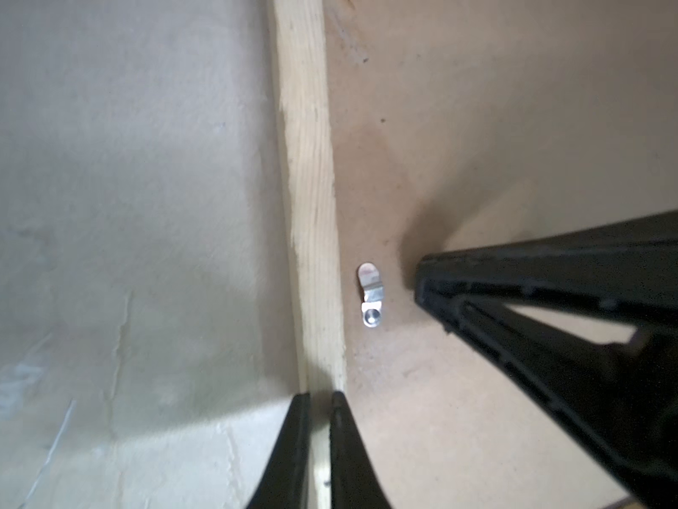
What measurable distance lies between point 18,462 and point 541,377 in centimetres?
16.8

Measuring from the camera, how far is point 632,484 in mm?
80

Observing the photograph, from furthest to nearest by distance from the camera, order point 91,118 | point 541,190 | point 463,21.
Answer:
point 541,190 > point 463,21 > point 91,118

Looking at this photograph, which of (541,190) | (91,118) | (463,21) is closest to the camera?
(91,118)

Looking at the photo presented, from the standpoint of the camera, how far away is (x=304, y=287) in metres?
0.094

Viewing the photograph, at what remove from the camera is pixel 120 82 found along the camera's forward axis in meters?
0.082

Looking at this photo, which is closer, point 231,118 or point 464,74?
point 231,118

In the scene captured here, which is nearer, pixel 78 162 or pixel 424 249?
pixel 78 162

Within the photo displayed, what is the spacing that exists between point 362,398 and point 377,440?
0.023 meters

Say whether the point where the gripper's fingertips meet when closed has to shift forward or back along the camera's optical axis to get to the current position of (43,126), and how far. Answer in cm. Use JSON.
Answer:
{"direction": "back", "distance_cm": 1.7}

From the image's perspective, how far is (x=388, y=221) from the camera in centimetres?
11.1

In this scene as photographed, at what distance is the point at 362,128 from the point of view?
0.103 meters

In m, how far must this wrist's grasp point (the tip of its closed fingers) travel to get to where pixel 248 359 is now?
0.032

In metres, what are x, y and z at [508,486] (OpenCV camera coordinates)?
(0.088, 0.113, 0.158)

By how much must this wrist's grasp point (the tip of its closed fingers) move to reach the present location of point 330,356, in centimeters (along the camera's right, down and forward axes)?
(0.4, -1.6, 0.3)

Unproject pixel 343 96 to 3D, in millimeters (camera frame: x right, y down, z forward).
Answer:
(1, -52, 99)

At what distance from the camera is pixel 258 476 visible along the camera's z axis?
11.5 cm

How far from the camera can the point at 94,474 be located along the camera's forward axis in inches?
3.78

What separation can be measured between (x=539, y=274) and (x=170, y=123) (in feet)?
0.381

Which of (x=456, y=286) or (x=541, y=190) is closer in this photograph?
(x=456, y=286)

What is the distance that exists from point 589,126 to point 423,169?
8.8 centimetres

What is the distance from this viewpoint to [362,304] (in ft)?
0.370

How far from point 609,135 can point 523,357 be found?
11.9 cm

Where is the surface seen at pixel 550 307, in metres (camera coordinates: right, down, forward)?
(0.055, 0.013, 0.079)

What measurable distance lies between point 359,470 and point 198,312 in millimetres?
69

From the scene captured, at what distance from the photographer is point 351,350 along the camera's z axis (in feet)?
0.377

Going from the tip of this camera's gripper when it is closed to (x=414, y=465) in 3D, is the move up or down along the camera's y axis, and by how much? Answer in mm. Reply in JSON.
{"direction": "down", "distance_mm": 43}
